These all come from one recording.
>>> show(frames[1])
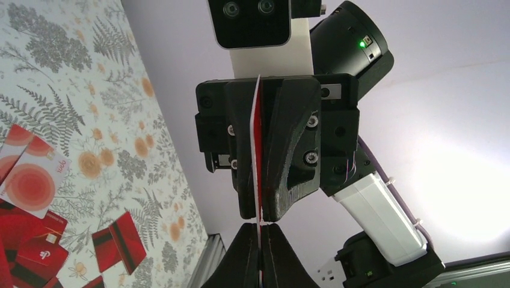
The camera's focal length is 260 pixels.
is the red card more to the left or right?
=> left
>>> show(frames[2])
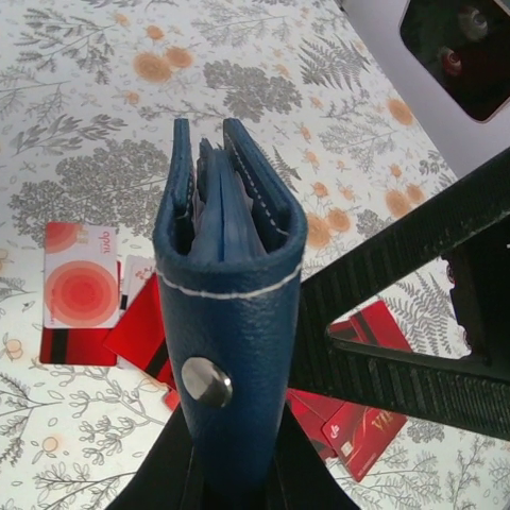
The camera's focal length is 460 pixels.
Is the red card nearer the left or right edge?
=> right
